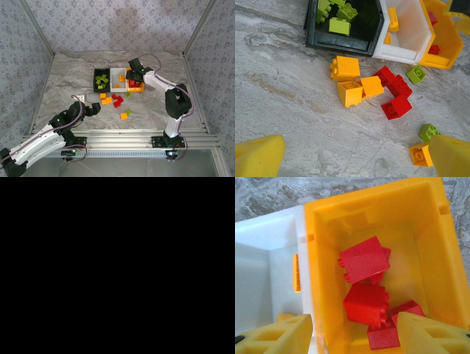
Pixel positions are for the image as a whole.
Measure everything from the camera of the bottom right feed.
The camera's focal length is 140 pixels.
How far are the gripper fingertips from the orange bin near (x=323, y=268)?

The orange bin near (x=323, y=268) is 6 cm away.

